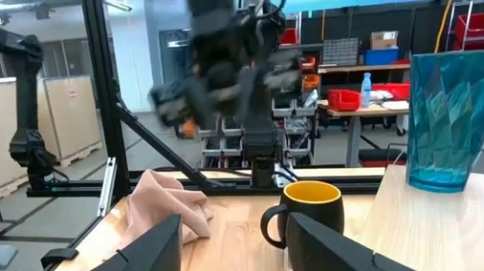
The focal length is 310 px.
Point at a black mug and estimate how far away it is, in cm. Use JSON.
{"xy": [310, 197], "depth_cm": 49.5}
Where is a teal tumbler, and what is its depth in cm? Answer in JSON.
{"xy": [458, 77], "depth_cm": 32.0}
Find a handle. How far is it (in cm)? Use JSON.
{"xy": [277, 209], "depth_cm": 47.6}
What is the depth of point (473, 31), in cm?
340.5
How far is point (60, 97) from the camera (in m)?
3.62
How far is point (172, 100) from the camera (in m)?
0.38
